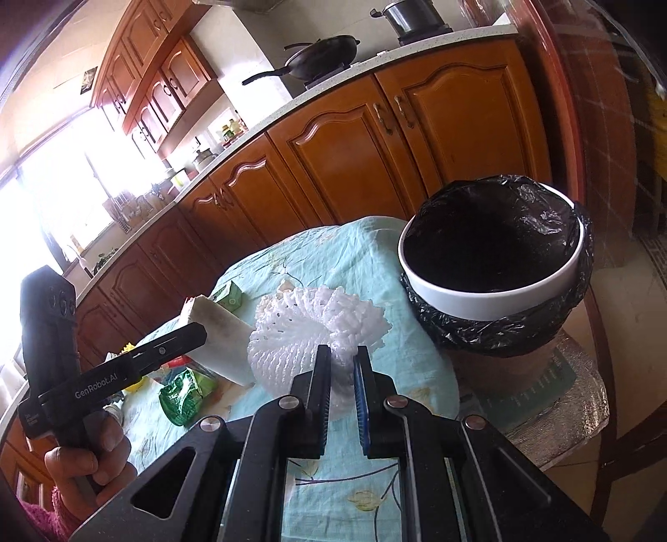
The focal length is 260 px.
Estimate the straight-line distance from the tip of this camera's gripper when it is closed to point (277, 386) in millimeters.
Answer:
42

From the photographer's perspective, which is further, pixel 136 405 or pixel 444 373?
pixel 136 405

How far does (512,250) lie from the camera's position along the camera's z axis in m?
0.287

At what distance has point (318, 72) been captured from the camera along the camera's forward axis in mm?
758

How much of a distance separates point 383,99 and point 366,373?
31.33 inches

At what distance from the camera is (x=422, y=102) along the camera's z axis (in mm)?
578

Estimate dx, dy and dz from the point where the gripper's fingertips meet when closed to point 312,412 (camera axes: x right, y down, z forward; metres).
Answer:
(-0.009, 0.003, -0.057)

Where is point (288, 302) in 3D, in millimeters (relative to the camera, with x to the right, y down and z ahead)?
(-29, 9, 145)

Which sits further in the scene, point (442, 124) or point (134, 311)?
point (134, 311)

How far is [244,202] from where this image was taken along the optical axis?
3.707 ft

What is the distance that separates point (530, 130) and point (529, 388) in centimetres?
69.5

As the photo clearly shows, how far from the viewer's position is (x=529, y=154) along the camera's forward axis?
1.779 feet

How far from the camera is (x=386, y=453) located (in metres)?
0.063

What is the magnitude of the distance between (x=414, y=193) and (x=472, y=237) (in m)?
0.575

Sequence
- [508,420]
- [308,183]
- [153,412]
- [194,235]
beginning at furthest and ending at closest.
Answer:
[194,235] → [308,183] → [153,412] → [508,420]

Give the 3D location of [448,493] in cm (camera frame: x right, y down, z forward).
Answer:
(2.5, 4.8, 4.0)

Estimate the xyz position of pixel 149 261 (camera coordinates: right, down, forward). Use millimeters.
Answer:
(-1104, -147, 1196)

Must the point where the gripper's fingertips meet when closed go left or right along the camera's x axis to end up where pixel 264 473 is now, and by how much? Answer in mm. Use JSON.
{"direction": "left", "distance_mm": 19}

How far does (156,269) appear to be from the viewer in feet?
4.049

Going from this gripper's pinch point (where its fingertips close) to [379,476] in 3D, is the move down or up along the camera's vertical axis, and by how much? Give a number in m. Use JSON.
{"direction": "down", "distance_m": 0.088}

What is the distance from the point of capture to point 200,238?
4.852 ft

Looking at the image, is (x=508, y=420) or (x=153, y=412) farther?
(x=153, y=412)

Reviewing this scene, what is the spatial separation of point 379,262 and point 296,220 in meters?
0.875

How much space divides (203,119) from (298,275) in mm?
1843

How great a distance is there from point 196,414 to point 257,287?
9.64 inches

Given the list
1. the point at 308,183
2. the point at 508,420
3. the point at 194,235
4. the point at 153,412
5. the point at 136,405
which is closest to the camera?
the point at 508,420

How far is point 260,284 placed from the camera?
44.3cm
